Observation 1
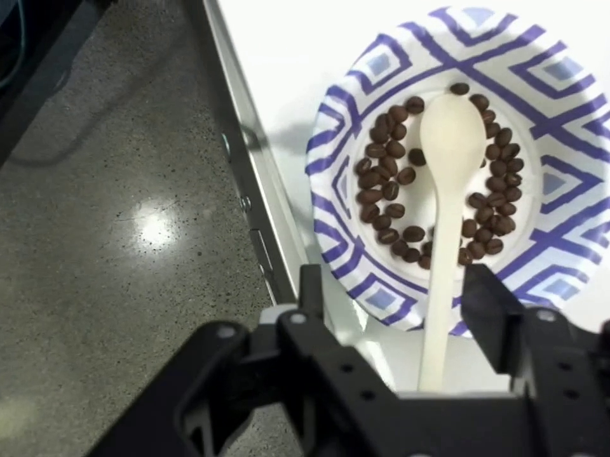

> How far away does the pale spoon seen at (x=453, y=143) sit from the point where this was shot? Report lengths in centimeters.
Estimated at 23.2 cm.
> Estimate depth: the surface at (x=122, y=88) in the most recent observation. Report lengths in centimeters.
The surface at (x=122, y=88) in the most recent observation sits about 104.2 cm away.
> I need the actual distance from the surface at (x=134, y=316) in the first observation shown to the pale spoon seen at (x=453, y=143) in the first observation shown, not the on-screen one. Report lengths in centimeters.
About 100.0 cm, straight-line.
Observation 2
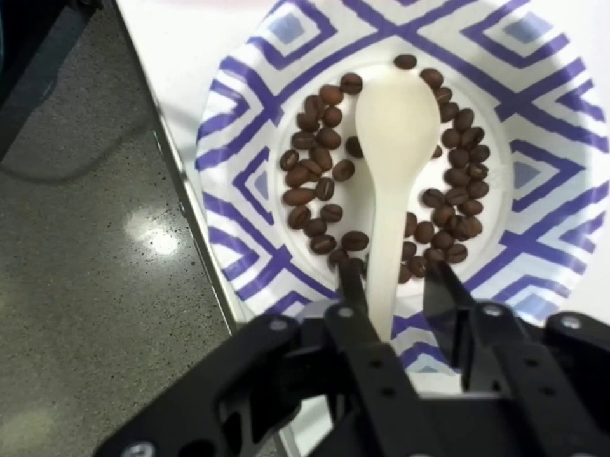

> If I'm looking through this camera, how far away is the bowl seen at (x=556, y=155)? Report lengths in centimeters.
Approximately 18.2 cm.
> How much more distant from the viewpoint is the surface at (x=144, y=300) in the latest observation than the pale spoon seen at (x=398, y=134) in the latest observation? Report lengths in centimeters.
by 86.9 cm
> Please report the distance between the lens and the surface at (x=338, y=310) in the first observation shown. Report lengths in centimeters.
The depth is 23.7 cm.
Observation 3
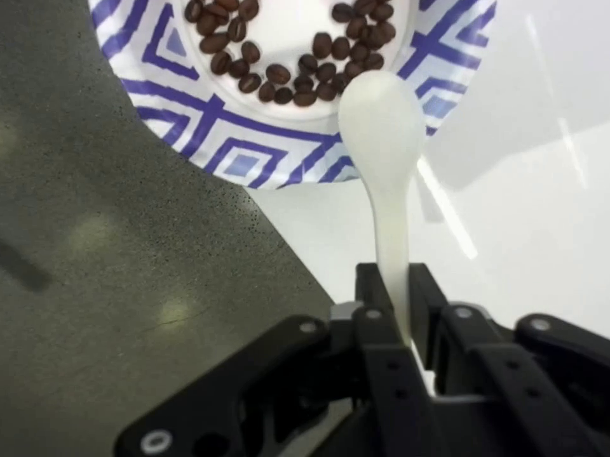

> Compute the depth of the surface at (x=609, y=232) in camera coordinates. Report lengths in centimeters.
29.2 cm, roughly.
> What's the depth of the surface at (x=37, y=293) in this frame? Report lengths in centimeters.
Its depth is about 129.0 cm.
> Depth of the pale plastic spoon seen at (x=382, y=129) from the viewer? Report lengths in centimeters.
About 17.6 cm from the camera.
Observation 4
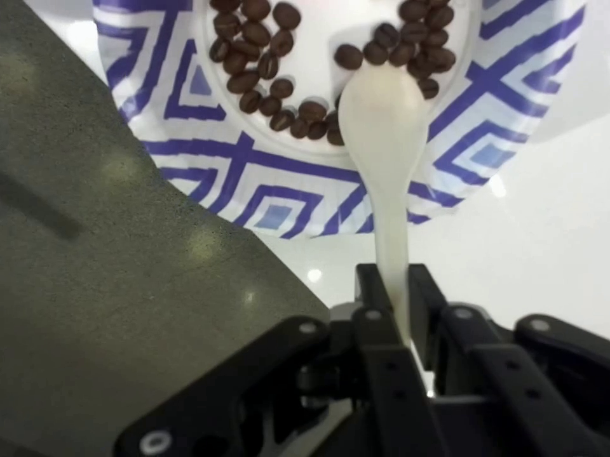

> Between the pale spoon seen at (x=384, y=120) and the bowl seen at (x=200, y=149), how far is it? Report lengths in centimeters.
Roughly 7.3 cm.
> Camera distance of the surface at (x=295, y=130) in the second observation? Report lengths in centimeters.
Approximately 19.2 cm.
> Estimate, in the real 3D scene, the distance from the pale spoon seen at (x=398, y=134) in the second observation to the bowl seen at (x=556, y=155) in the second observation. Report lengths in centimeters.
About 6.4 cm apart.
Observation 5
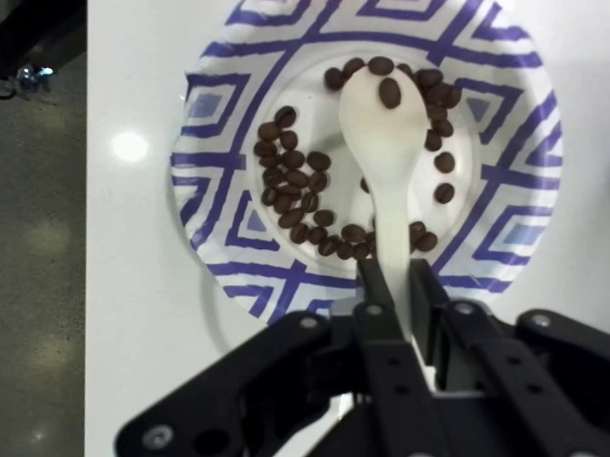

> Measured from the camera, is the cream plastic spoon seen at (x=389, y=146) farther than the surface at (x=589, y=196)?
No.
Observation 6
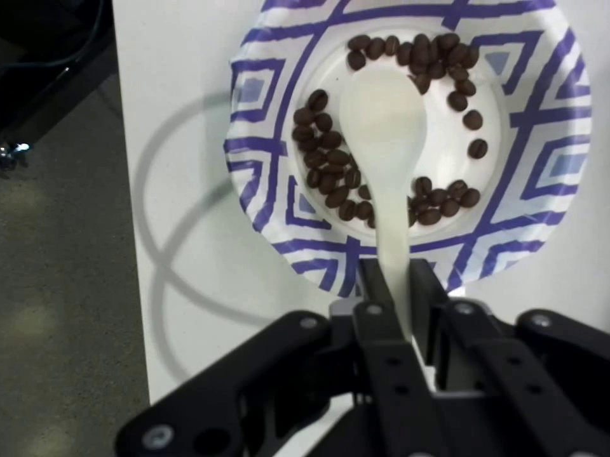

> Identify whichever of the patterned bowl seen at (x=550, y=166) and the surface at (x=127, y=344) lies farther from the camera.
The surface at (x=127, y=344), by depth.
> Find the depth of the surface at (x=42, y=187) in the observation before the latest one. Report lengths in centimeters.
About 115.6 cm from the camera.
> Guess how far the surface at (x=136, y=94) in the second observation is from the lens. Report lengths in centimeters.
102.1 cm.
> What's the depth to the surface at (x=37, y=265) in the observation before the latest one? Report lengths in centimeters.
Depth: 119.8 cm.
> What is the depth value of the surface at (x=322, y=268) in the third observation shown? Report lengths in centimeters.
27.2 cm, roughly.
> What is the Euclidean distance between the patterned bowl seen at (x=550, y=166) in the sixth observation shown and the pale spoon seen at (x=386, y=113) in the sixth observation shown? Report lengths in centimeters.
They're about 7.6 cm apart.
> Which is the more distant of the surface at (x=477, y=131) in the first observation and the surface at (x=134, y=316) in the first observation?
The surface at (x=134, y=316) in the first observation sits farther back.
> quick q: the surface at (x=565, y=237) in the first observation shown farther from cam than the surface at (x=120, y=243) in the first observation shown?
No.
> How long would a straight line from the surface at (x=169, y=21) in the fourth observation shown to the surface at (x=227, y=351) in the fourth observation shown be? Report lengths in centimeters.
Close to 162.4 cm.
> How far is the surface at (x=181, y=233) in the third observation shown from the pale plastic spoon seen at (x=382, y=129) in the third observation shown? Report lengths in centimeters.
Straight line: 112.0 cm.
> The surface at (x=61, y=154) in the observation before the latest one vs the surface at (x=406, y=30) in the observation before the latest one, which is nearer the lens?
The surface at (x=406, y=30) in the observation before the latest one is nearer.
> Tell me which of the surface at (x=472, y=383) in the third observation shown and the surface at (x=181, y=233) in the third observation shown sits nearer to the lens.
Looks like the surface at (x=472, y=383) in the third observation shown.
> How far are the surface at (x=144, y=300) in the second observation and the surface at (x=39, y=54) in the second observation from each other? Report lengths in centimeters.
Roughly 55.2 cm in a straight line.
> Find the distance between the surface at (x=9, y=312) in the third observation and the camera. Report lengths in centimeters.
Looks like 131.0 cm.
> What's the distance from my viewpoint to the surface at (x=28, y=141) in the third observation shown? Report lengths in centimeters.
Estimated at 108.3 cm.
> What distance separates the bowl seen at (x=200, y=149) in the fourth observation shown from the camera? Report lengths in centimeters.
Roughly 18.5 cm.
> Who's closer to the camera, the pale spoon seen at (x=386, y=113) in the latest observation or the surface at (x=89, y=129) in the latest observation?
The pale spoon seen at (x=386, y=113) in the latest observation is closer to the camera.
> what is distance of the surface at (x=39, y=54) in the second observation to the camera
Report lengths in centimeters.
The depth is 95.1 cm.
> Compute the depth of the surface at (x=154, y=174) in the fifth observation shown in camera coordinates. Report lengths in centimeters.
The camera is 22.2 cm from the surface at (x=154, y=174) in the fifth observation shown.
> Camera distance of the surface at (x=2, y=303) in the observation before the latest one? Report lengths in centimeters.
About 122.7 cm from the camera.
